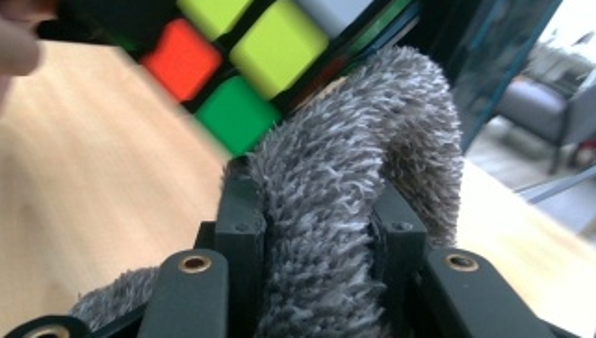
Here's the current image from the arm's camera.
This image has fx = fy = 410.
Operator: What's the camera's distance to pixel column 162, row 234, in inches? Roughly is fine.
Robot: 9 in
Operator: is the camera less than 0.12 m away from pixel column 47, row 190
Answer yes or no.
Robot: No
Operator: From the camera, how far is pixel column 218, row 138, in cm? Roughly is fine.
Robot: 10 cm
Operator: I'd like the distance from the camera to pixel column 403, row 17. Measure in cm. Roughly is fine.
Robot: 9 cm
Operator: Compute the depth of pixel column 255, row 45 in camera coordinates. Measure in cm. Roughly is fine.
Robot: 9 cm
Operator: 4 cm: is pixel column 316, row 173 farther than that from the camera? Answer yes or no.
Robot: Yes
